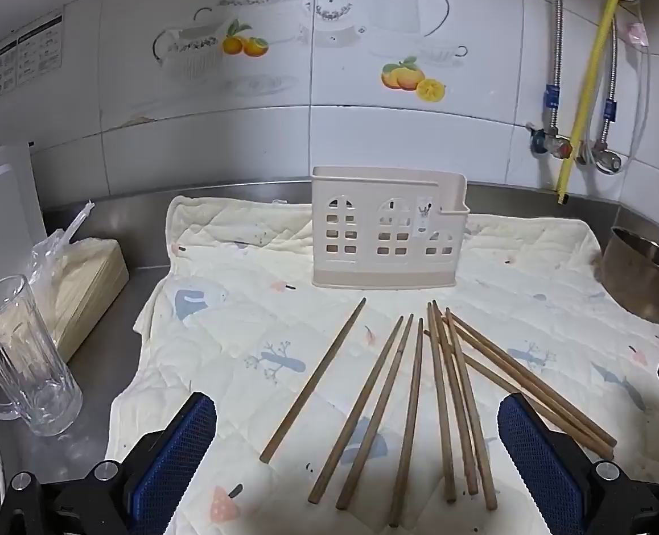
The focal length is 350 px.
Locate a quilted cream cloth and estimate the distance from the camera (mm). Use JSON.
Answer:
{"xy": [251, 294], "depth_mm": 423}

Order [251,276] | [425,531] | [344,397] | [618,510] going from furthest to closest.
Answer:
[251,276] > [344,397] > [425,531] > [618,510]

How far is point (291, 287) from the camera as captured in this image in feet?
1.43

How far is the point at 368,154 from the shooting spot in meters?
0.50

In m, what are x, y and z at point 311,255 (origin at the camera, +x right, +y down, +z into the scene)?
(-0.026, -0.017, 0.502)

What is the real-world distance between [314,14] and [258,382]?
0.47 m

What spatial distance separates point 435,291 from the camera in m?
0.44

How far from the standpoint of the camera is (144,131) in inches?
17.60

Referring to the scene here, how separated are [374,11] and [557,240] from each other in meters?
0.49

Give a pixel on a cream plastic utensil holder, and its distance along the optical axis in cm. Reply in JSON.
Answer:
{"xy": [388, 229], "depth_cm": 40.5}

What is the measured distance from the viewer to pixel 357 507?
0.632 ft

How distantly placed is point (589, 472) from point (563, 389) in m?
0.28

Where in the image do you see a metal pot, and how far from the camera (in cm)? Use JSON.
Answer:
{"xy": [644, 277], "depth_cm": 35.4}

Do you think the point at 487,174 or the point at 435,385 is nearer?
the point at 435,385

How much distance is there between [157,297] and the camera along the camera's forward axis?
1.260 ft

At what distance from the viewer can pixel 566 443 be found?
2.63 inches

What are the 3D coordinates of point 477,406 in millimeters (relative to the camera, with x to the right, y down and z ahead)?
(128, 120, 268)

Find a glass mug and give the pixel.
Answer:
[21,357]

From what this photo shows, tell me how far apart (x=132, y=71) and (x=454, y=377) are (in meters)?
0.58

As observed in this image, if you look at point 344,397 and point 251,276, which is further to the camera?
point 251,276

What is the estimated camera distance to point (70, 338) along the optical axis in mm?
318
